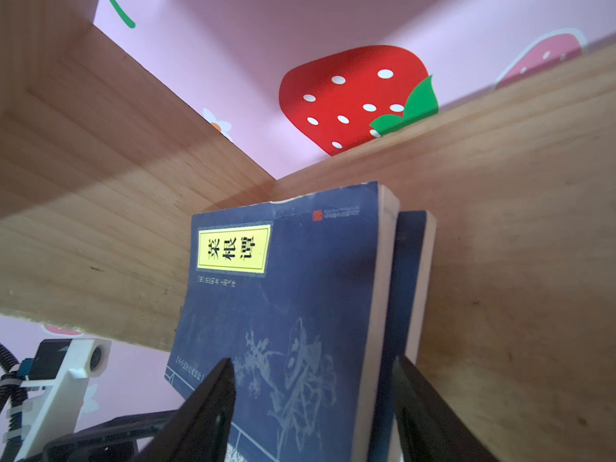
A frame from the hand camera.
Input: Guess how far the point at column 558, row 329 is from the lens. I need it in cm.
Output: 10.1
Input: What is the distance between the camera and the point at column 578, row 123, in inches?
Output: 5.0
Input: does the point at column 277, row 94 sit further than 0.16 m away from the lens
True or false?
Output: True
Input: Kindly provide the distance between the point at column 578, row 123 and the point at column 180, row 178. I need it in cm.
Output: 28.0
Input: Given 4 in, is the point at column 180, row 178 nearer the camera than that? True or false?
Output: False
